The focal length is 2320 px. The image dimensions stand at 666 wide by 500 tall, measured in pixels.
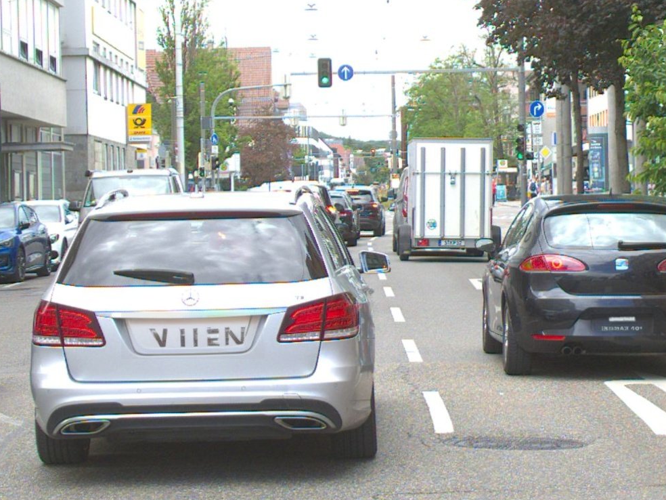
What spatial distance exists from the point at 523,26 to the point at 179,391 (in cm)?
4169

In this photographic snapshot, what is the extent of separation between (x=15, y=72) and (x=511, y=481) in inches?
2040

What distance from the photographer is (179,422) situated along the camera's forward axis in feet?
37.7

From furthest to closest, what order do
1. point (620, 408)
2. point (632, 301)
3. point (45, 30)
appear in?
point (45, 30) > point (632, 301) > point (620, 408)

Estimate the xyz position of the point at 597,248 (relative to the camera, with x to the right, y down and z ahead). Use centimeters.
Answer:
(203, -1, 1773)

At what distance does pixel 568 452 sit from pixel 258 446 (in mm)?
2477

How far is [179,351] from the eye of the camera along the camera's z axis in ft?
38.0

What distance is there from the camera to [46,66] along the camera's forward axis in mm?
68294

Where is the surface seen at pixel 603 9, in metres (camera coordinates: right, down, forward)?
(4.79, -4.22, 40.98)

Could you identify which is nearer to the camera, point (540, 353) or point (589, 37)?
point (540, 353)

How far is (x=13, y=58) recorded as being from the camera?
204 feet

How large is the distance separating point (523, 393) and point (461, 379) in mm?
1373

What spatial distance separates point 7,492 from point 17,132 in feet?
186

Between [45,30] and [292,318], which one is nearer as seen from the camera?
[292,318]

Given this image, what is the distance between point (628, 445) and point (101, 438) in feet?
11.1

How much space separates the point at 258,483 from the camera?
1192cm

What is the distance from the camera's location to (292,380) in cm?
1153

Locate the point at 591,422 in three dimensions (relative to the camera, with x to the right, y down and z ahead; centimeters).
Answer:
(164, 109, 1476)

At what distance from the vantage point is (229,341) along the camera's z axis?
1151 centimetres

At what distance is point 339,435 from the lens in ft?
37.8

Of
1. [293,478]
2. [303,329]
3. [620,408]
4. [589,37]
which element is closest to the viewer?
[303,329]

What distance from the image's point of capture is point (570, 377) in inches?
713

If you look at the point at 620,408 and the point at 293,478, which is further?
the point at 620,408
